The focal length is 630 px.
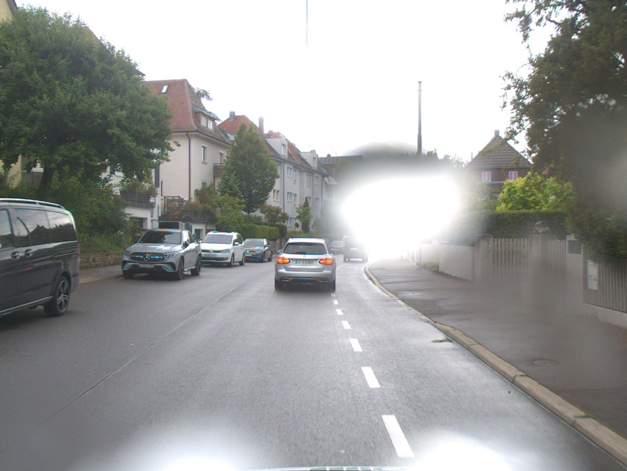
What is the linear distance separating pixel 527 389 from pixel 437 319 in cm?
471

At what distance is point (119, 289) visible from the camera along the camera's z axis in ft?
52.4

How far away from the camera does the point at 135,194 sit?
36.9 m

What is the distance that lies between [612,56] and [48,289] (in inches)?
365

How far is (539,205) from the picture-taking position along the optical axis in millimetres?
23253

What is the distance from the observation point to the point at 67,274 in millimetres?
11650

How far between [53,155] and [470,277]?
1432cm

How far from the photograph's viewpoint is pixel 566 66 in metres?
8.27

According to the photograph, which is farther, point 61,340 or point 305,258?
point 305,258

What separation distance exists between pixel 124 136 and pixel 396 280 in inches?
405

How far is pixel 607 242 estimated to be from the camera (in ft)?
30.1

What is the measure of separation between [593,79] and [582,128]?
975 millimetres

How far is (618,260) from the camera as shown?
31.8ft

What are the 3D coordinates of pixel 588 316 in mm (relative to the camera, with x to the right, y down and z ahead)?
(4568, 1274, 10442)

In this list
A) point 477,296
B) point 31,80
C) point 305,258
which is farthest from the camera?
point 31,80

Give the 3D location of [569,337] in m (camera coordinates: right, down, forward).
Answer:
(3.43, 1.30, 8.43)

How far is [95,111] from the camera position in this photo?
20.8 metres

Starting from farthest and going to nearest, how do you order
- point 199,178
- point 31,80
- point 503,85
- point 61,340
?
point 199,178 > point 31,80 > point 503,85 > point 61,340

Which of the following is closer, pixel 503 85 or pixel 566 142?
pixel 566 142

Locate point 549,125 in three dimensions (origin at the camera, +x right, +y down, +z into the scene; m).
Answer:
(4.00, -1.77, 10.63)

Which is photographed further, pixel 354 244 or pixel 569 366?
pixel 354 244

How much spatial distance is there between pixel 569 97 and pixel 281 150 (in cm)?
6586

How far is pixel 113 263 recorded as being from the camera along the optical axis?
84.0 ft
